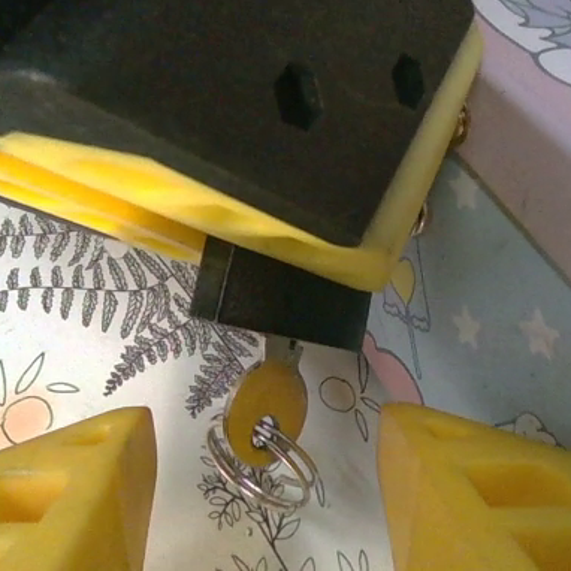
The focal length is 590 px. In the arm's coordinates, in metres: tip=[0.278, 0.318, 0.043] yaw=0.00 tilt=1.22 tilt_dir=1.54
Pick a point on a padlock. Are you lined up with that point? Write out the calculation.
Padlock: pixel (278, 299)
Spot straight below the gripper: (267, 434)
Gap right in the picture ≈ 0.000 m
Gap up in the picture ≈ 0.008 m
Picture right, in the arm's axes = (cos(yaw), sin(yaw)) = (cos(0.00), sin(0.00)) = (1.000, 0.000)
Picture up, in the arm's axes = (-sin(yaw), cos(yaw)) = (0.000, 1.000)
Move = gap right · picture right + gap up · picture up = 0.000 · (1.000, 0.000) + 0.008 · (0.000, 1.000) = (0.000, 0.008) m
New position = tip + move = (0.278, 0.318) + (0.000, 0.008) = (0.278, 0.326) m
Length of the move = √(0.000² + 0.008²) = 0.008 m
Lined up (within 0.02 m)? 0.008 < 0.02, so yes
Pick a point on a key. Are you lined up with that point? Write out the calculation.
Key: pixel (271, 395)
Spot straight below the gripper: (267, 434)
Gap right in the picture ≈ 0.001 m
Gap up in the picture ≈ 0.004 m
Picture right, in the arm's axes = (cos(yaw), sin(yaw)) = (cos(0.00), sin(0.00)) = (1.000, 0.000)
Picture up, in the arm's axes = (-sin(yaw), cos(yaw)) = (0.000, 1.000)
Move = gap right · picture right + gap up · picture up = 0.001 · (1.000, 0.000) + 0.004 · (0.000, 1.000) = (0.001, 0.004) m
New position = tip + move = (0.278, 0.318) + (0.001, 0.004) = (0.279, 0.322) m
Length of the move = √(0.001² + 0.004²) = 0.004 m
Lined up (within 0.02 m)? 0.004 < 0.02, so yes
